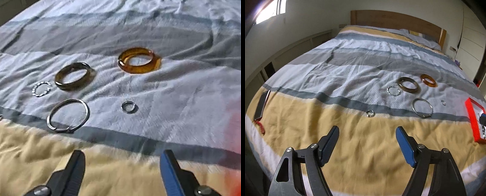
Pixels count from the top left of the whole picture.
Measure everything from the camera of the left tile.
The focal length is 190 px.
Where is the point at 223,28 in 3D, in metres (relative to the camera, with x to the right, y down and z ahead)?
(0.280, -0.192, 0.441)

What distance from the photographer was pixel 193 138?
23.3cm

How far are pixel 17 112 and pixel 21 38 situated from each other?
379 millimetres

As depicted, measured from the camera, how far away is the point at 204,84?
30.1 centimetres

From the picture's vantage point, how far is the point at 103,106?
0.970ft

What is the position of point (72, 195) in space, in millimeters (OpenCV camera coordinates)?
(-22, 45, 78)

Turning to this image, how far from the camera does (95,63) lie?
0.385 meters

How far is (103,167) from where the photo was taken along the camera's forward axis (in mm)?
221

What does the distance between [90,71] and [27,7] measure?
1.641 metres

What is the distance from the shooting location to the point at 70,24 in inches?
22.49

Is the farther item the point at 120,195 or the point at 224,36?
the point at 224,36

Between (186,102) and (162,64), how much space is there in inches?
4.04

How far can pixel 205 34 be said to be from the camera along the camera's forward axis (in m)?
0.422

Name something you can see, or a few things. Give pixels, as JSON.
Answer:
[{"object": "beaded silver bracelet", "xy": [41, 88]}, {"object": "thin silver bangle", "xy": [68, 115]}, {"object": "dark brown bangle", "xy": [74, 76]}, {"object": "amber bangle", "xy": [139, 60]}]

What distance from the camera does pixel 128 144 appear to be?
242 millimetres

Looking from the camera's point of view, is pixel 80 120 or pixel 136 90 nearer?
pixel 80 120

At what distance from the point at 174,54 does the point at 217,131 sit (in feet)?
0.629

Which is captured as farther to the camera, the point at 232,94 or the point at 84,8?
the point at 84,8
